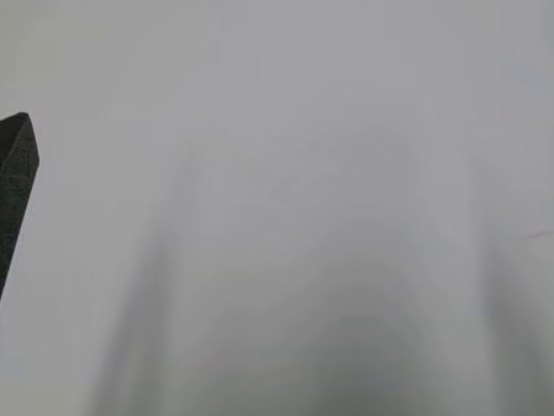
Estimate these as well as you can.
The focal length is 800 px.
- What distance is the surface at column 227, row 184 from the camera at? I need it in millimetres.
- 261 mm.
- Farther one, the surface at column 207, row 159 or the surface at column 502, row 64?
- The surface at column 502, row 64.
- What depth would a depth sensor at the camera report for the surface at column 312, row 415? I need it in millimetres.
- 202 mm.
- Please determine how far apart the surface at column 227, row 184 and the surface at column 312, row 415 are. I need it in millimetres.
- 87 mm.
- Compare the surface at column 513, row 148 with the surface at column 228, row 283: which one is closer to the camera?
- The surface at column 228, row 283.
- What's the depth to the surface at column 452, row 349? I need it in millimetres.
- 219 mm.
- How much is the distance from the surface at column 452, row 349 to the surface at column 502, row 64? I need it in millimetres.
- 147 mm.
